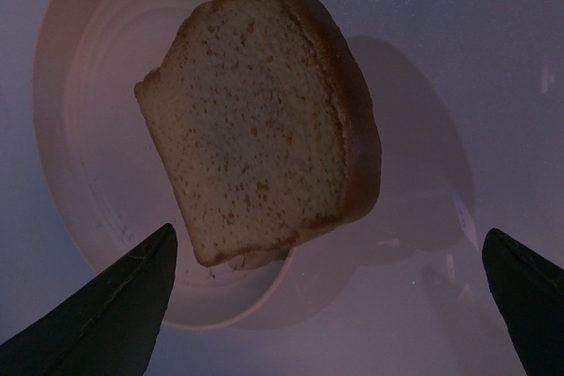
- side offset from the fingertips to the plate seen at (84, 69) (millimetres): left: 155
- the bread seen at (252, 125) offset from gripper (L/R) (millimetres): left: 26
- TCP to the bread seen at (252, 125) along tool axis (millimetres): 55
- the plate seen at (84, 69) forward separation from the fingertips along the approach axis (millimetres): 171
